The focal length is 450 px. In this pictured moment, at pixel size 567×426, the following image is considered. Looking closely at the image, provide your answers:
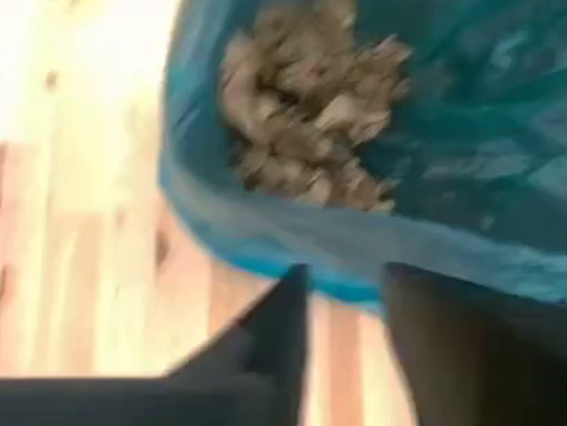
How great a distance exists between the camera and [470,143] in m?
0.267

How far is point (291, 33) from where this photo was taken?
0.278 metres

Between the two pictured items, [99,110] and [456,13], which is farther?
[99,110]

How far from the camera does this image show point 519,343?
0.058m

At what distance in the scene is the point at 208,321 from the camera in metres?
0.379

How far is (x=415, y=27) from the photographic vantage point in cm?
28.5

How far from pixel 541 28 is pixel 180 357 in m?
0.344

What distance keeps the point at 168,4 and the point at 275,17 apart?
0.198 metres

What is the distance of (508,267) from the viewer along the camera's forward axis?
0.642 feet

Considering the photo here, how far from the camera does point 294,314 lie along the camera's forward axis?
81mm

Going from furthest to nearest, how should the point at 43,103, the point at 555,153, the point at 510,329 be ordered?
1. the point at 43,103
2. the point at 555,153
3. the point at 510,329

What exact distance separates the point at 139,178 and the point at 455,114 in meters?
0.260

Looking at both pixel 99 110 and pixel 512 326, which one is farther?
pixel 99 110

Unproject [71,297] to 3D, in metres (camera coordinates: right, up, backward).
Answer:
(-0.168, -0.067, -0.363)

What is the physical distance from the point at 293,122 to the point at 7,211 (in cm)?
25.1

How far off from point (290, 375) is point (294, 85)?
22.2cm

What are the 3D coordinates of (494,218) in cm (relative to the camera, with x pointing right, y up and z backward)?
(11.7, -0.3, -24.5)

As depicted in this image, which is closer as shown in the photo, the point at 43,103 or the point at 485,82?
the point at 485,82

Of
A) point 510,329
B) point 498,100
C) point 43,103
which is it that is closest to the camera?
point 510,329

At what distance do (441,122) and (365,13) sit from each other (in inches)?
3.41

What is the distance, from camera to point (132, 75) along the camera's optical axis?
405mm

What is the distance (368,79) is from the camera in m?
0.296

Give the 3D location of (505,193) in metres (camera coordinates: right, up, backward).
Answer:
(0.123, 0.011, -0.242)
